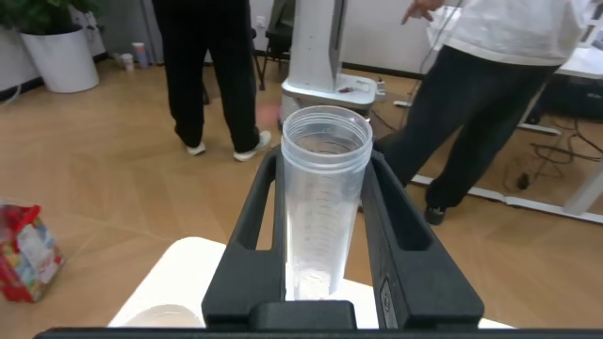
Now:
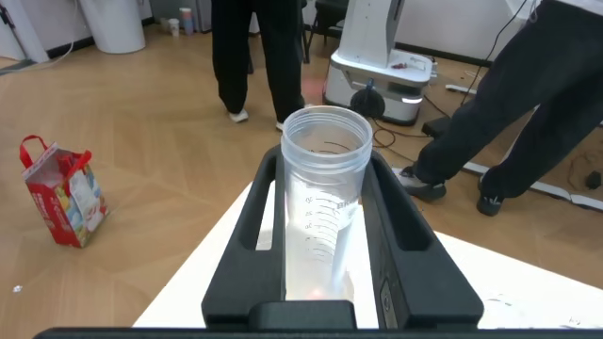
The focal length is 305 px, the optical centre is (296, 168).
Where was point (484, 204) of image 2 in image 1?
[430, 215]
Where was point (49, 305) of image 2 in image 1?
out of view
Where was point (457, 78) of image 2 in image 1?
[404, 94]
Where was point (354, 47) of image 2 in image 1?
[303, 75]
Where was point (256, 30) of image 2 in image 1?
[210, 60]
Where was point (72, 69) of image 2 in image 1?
[20, 112]
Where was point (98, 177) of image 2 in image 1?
[51, 227]
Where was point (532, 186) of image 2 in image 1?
[471, 193]
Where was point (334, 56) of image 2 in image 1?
[284, 85]
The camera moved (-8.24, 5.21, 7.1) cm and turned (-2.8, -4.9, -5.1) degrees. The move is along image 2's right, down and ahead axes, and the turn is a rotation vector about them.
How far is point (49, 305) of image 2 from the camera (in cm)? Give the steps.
In image 1: out of view, so can't triangulate
Depth ≈ 86.2 cm
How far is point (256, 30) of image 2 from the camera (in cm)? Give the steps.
In image 1: (210, 60)
Lens distortion: small
With the camera's turn undone = (210, 60) rotated by (2.8, 4.9, 5.1) degrees = (247, 39)
Parallax in x = 247 - 256 = -9 px, too small to triangulate
Depth ≈ 280.4 cm
